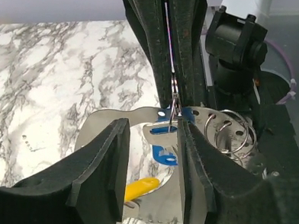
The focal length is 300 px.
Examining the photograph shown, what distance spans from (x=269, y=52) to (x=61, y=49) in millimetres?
451

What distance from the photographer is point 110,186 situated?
107 millimetres

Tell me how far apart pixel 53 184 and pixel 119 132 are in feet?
0.17

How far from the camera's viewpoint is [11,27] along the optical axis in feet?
2.47

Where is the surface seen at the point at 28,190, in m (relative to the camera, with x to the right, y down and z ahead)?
(-0.025, 0.016, 0.064)

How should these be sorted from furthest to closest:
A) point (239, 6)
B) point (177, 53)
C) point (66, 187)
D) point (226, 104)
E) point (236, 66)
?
point (226, 104) → point (236, 66) → point (239, 6) → point (177, 53) → point (66, 187)

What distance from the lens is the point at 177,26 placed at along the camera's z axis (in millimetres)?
142

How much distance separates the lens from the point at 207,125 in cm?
16.1

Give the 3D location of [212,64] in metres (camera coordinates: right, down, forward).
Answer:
(0.122, -0.093, 0.569)

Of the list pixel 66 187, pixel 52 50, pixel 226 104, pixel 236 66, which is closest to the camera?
pixel 66 187

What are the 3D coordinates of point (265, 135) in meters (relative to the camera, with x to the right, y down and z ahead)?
(0.180, 0.036, 0.457)

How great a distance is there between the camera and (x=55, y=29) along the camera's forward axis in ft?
2.39

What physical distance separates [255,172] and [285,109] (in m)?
0.14

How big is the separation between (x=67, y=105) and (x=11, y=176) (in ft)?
0.49

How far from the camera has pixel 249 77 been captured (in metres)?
0.49

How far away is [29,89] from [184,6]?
503mm

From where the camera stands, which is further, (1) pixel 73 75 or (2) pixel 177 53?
(1) pixel 73 75

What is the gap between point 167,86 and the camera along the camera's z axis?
153 millimetres

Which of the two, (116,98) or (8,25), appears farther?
(8,25)

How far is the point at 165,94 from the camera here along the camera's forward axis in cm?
15.5

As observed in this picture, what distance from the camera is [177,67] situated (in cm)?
15.0

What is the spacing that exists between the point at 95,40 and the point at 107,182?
0.62m
